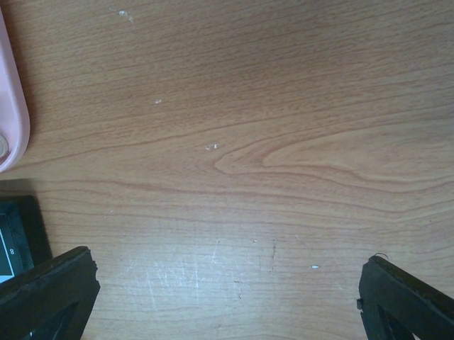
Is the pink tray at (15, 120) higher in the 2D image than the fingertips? yes
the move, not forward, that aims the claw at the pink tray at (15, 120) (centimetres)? left 11.9 centimeters; up 3.0 centimeters
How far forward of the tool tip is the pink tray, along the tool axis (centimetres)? 7.5 centimeters
